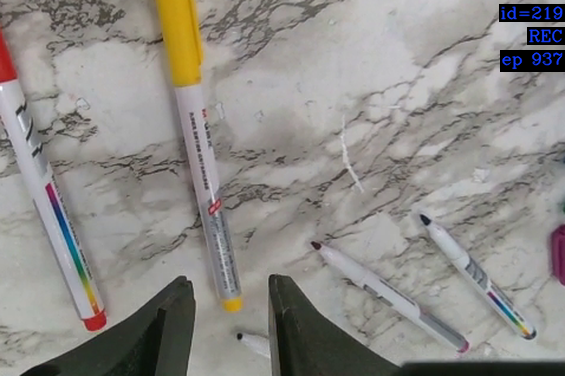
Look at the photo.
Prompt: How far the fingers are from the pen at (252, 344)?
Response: 8.2 cm.

